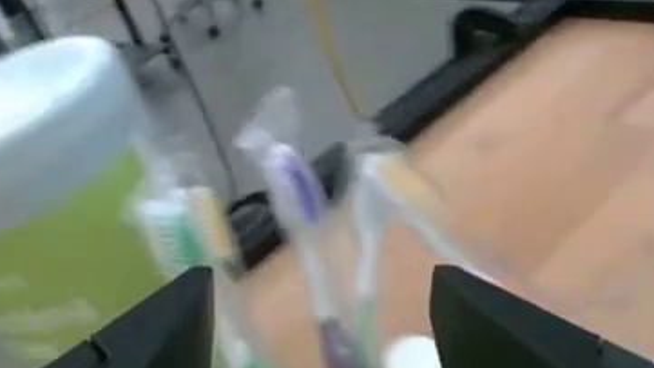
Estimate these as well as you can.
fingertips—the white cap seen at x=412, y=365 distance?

11.8 cm

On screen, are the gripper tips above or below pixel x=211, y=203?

below

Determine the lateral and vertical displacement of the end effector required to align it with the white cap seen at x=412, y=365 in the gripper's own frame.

4.2 cm to the right / 7.7 cm down

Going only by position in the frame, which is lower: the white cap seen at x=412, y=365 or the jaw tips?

the white cap seen at x=412, y=365

